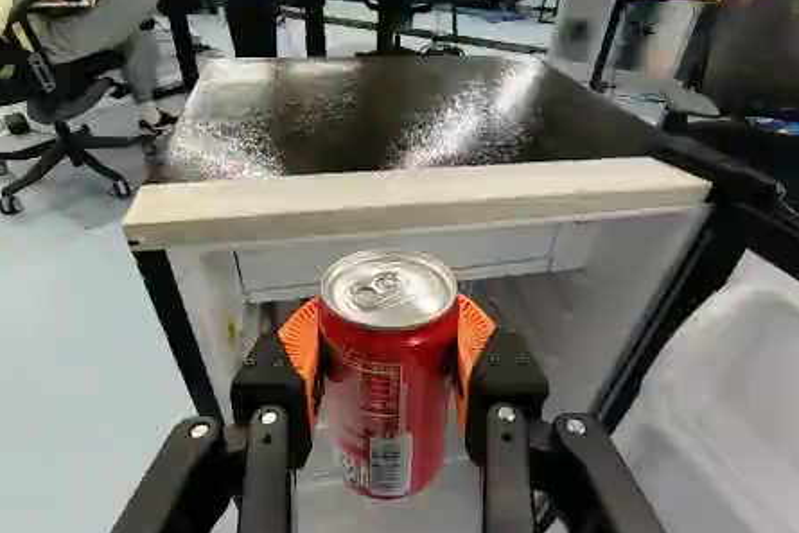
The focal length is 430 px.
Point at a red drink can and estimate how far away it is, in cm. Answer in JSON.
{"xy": [390, 316], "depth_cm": 17.7}
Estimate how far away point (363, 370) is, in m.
0.179
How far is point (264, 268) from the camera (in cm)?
39.1
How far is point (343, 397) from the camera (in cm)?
18.9
